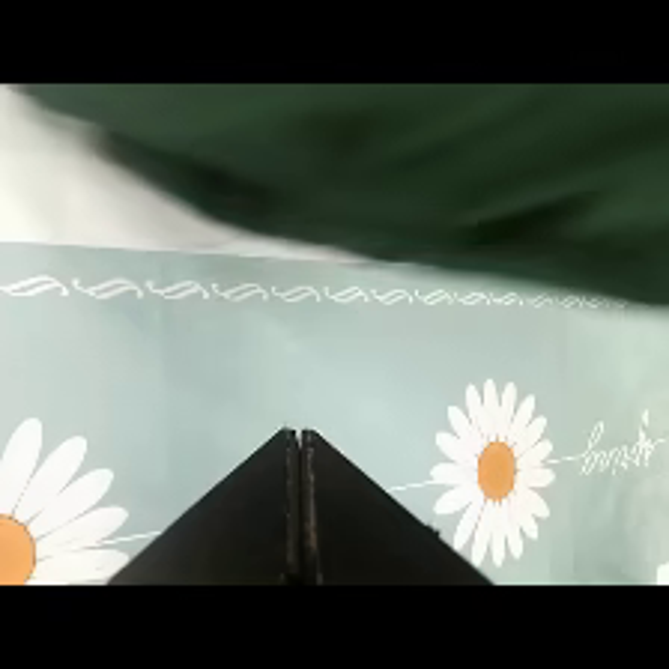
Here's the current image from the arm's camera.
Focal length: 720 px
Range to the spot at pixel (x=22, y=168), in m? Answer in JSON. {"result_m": 0.309}
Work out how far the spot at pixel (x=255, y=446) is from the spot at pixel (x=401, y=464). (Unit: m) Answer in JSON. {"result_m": 0.100}
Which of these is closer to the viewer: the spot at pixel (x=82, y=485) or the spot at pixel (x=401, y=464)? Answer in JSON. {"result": "spot at pixel (x=82, y=485)"}
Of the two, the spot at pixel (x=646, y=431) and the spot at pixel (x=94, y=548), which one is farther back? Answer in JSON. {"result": "spot at pixel (x=646, y=431)"}
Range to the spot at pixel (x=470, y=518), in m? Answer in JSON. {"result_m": 0.451}
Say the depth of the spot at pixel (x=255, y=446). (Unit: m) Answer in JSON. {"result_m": 0.366}
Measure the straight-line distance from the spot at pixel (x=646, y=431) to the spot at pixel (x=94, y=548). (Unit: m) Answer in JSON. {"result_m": 0.443}
